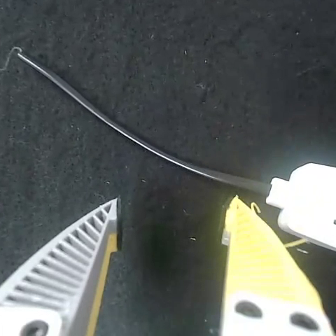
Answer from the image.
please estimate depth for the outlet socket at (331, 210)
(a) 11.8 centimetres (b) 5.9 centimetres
a
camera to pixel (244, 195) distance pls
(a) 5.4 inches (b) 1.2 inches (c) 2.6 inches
a
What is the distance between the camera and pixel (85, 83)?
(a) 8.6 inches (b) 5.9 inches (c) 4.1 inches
b
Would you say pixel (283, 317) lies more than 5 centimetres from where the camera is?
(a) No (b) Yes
b
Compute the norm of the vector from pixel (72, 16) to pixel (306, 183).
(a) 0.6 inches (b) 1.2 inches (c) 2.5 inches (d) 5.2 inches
d
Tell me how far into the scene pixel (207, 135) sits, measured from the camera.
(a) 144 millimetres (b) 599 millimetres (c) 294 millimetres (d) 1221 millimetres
a
